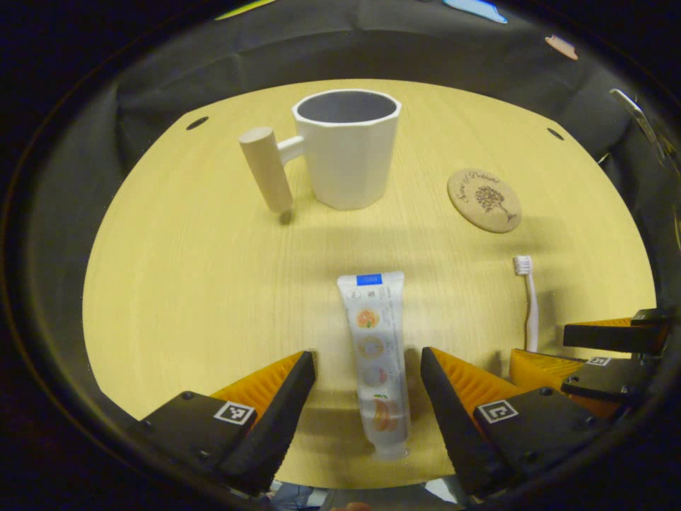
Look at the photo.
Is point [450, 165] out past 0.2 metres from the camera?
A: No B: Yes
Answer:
B
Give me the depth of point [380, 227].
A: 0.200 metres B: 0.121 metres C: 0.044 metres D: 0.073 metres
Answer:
A
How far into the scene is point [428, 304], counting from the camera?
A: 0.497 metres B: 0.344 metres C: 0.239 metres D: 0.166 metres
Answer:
D
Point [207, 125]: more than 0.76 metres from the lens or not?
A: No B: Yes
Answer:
A
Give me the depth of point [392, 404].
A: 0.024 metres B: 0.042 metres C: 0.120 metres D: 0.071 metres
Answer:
C
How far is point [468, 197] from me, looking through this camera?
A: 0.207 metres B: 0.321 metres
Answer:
A
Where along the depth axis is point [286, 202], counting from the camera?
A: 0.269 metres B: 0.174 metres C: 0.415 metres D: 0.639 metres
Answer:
B
